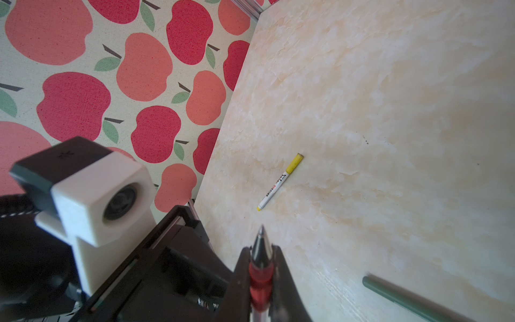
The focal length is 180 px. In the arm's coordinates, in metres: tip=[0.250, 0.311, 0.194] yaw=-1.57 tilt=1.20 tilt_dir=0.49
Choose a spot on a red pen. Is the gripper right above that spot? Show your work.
Red pen: pixel (260, 278)
Where the gripper would land: (386, 256)
Gap right in the picture ≈ 0.018 m (measured parallel to the ground, though from here the point appears left of the landing spot)
Gap up in the picture ≈ -0.008 m
Picture right, in the arm's axes = (cos(yaw), sin(yaw)) = (cos(-1.57), sin(-1.57)) = (0.001, -1.000)
Picture up, in the arm's axes = (-sin(yaw), cos(yaw)) = (1.000, 0.001)
Move = gap right × picture right + gap up × picture up = 0.018 × (0.001, -1.000) + (-0.008) × (1.000, 0.001) = (-0.008, -0.018) m
Target = tip + move = (0.250, 0.311) + (-0.008, -0.018) = (0.242, 0.293) m
Length of the move = √((-0.008)² + (-0.018)²) = 0.01970 m
Lined up (within 0.02 m)? 0.01970 < 0.02, so yes
